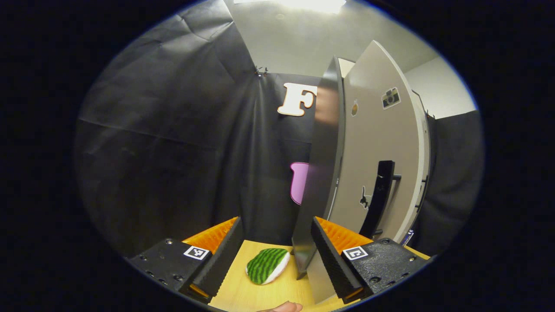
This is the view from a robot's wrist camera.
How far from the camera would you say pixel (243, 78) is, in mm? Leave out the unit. 651
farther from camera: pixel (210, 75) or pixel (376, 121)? pixel (210, 75)
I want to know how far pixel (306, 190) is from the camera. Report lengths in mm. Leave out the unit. 566
